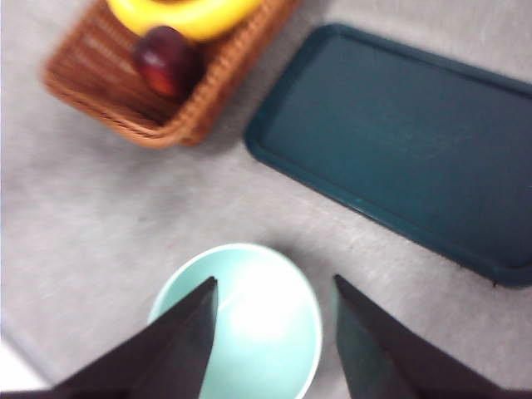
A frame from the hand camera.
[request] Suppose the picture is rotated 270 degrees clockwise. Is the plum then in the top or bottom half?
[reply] bottom
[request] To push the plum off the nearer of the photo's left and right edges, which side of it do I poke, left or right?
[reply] right
